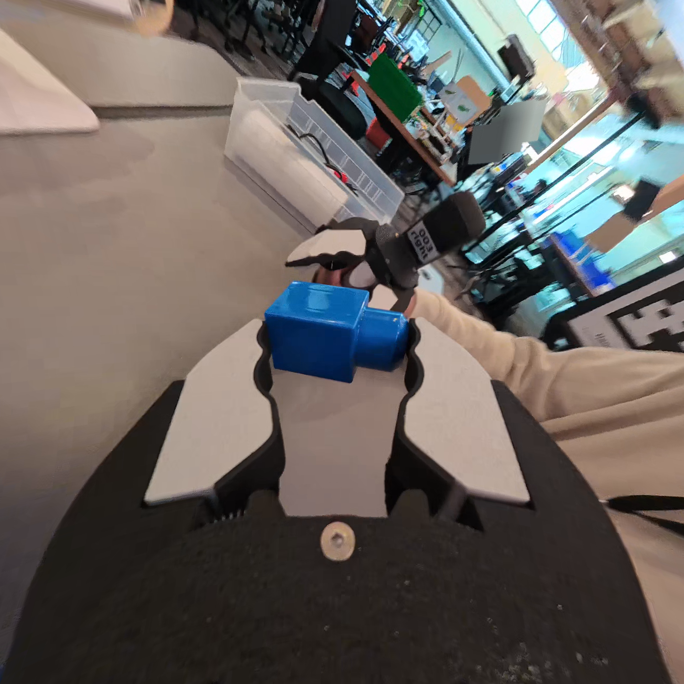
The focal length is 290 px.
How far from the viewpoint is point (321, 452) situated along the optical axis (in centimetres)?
29.4

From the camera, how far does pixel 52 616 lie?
0.144ft

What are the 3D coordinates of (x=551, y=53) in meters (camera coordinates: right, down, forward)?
(3.510, -4.834, 4.804)

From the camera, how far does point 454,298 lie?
2796 millimetres

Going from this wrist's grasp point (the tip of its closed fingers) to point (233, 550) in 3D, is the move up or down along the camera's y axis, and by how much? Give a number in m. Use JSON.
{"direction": "down", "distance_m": 0.044}

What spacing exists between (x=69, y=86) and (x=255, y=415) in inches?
19.60

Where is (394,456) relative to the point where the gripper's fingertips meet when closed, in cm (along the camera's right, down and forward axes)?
(1.5, 4.0, -6.7)

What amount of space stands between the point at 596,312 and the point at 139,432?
0.93 m

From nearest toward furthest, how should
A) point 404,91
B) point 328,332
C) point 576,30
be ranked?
1. point 328,332
2. point 404,91
3. point 576,30

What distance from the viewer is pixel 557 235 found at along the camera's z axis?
2.72 m

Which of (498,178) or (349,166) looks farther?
(498,178)

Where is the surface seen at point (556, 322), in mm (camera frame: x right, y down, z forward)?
(607, -54, 812)

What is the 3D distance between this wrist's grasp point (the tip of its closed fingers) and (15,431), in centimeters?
20.7

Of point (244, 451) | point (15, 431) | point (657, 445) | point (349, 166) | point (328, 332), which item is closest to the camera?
point (244, 451)

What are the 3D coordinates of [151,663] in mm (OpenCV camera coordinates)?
(-25, 42, 37)

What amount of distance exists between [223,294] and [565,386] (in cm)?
51.1

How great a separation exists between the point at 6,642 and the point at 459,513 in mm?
226

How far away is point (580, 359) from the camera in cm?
45.1

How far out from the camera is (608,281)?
83.05 inches

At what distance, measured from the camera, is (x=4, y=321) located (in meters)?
0.20

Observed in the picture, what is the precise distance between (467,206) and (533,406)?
1.238 ft

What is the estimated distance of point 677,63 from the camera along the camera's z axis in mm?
3946

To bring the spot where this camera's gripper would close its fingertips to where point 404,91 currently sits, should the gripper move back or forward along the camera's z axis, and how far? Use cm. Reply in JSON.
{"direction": "forward", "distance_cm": 126.2}

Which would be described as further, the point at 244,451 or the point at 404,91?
the point at 404,91

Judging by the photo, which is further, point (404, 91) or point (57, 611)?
point (404, 91)

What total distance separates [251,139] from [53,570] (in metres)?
0.51

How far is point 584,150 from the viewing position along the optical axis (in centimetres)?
494.0
